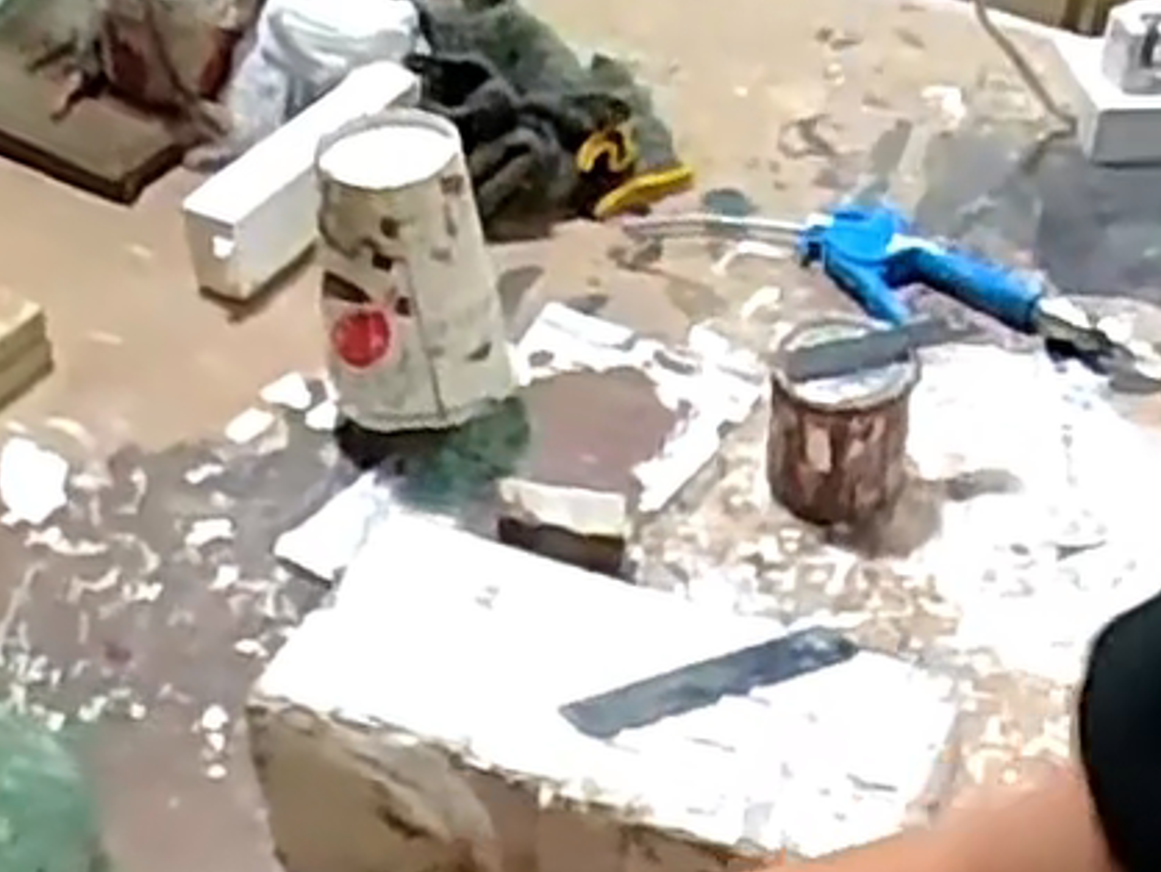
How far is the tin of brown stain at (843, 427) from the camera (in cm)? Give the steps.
Edges: (841, 317), (841, 537)
Actual span ≈ 10.1 cm
Apparent span = 537 - 317 = 220 px
Focal length ≈ 1780 px
Depth = focal length · actual span / apparent span = 1780 · 10.1 / 220 = 81.7 cm
